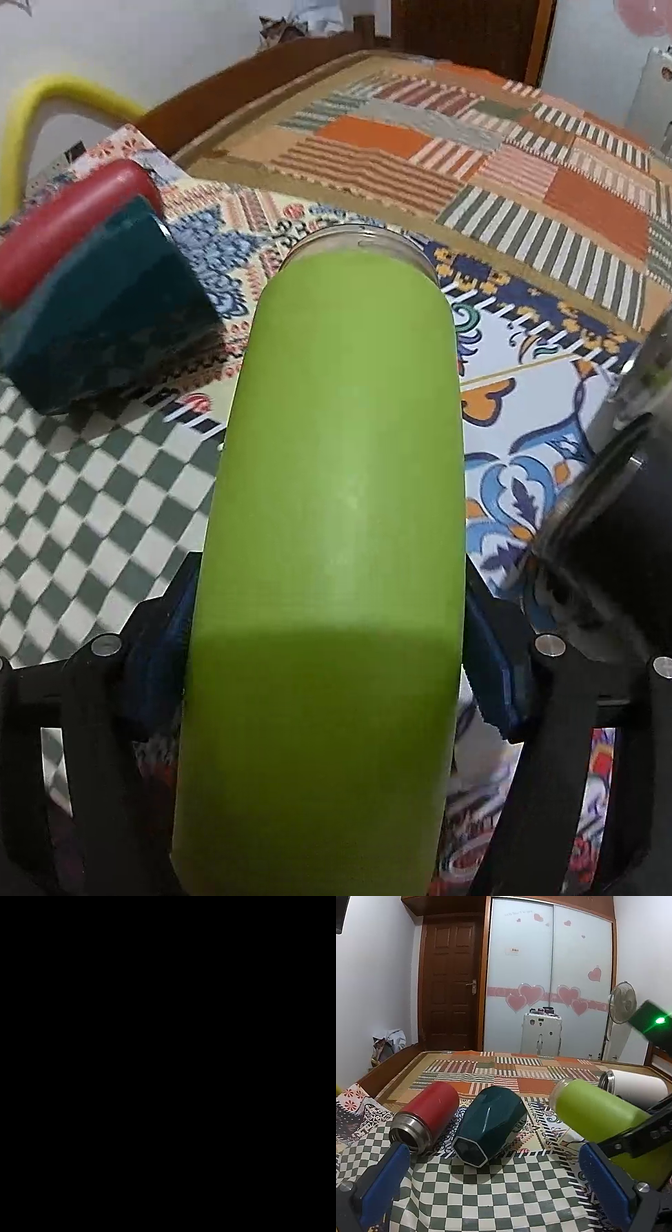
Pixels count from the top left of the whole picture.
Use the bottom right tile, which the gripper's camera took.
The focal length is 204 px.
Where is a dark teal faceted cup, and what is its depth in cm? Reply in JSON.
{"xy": [490, 1126], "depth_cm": 20.7}
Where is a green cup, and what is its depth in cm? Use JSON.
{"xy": [603, 1117], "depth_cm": 19.0}
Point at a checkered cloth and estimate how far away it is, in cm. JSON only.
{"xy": [487, 1206], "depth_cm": 17.0}
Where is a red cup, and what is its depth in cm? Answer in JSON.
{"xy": [428, 1120], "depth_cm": 22.4}
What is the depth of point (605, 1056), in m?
2.119
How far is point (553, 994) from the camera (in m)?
1.987
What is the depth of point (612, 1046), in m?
2.026
